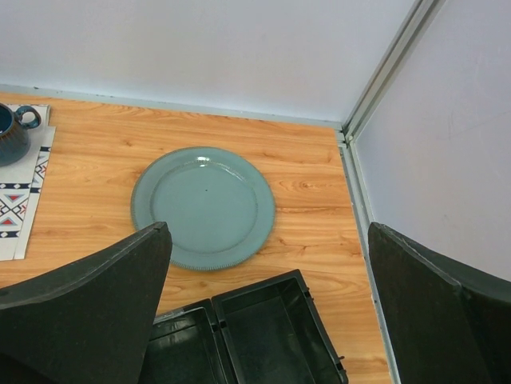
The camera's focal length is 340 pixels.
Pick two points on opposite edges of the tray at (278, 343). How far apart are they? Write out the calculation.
Real size ≈ 11.8 cm
Opposite edges: (229, 356), (323, 325)
Size in the image = √((323 − 229)² + (356 − 325)²) = 99 px
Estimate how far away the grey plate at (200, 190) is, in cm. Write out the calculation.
Real size ≈ 22.0 cm
Opposite edges: (156, 161), (254, 253)
Size in the image = √((254 − 156)² + (253 − 161)²) = 134 px
Distance from the camera = focal length × real size / size in the image = 340 × 22.0 / 134 = 55.8 cm
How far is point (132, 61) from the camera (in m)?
0.59
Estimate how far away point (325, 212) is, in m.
0.60
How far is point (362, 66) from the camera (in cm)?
64.0
